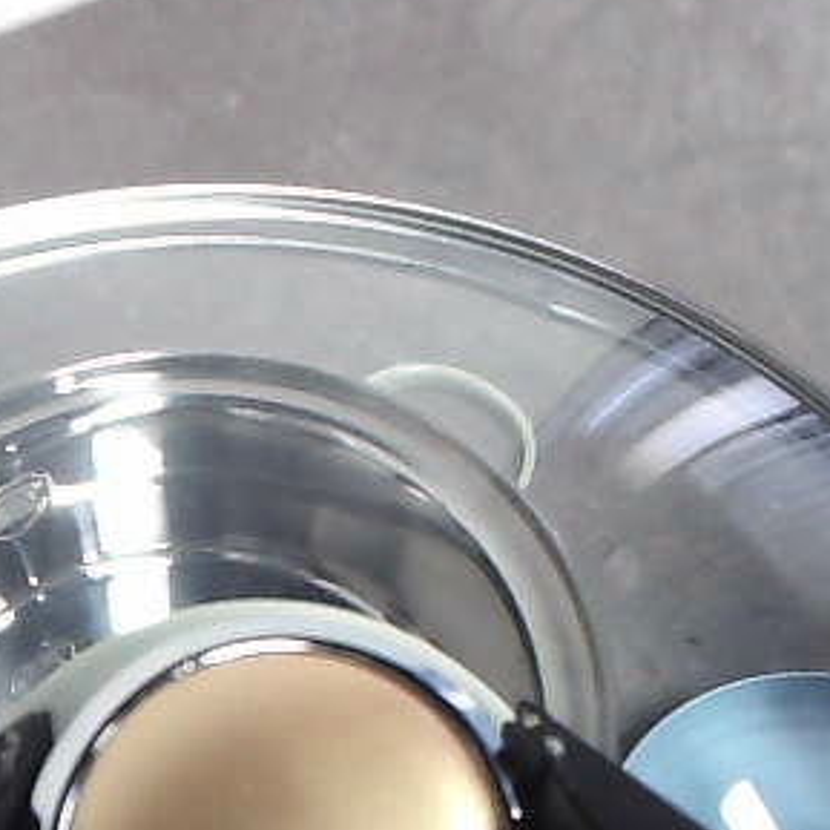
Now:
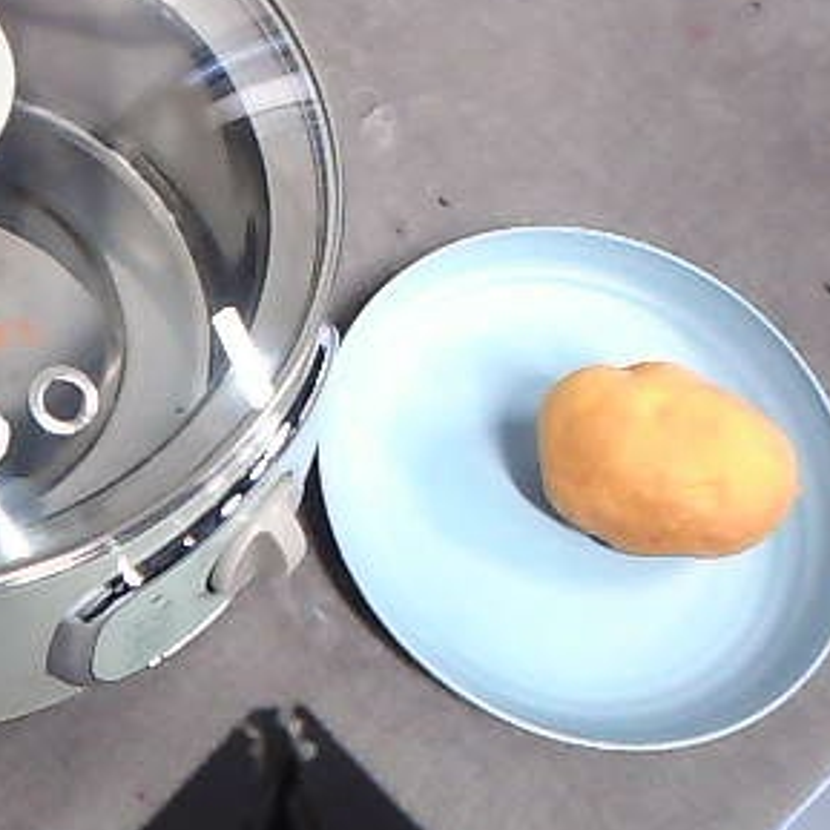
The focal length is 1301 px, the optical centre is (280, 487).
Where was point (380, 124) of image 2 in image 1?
[622, 565]
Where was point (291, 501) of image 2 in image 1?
out of view
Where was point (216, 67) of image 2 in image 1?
[483, 553]
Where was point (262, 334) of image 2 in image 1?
hidden
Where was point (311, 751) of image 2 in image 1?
on the gripper
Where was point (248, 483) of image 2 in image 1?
out of view
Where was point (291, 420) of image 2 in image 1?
out of view
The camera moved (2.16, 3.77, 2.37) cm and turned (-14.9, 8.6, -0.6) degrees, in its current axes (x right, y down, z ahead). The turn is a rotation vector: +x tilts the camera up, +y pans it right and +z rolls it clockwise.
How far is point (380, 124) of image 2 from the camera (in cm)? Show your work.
Match in image 1: (622, 565)
Lens distortion: small
Corrected for the turn = (622, 565) rotated by (14.9, -8.6, 0.6) degrees = (424, 228)
Disparity in y = 228 - 124 = 104 px
Pixels from centre = 228 - 487 = -259 px
Depth = (focal length * move down - pixels from centre * move ahead) / disparity = (1301 * 3.77 - (-259) * 2.37) / 104 = (4904.77 - (-613.83)) / 104 = 5518.6 / 104 = 53.1 cm
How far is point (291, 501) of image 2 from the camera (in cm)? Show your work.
Match in image 1: out of view, so can't triangulate
Depth by eye: about 36.1 cm
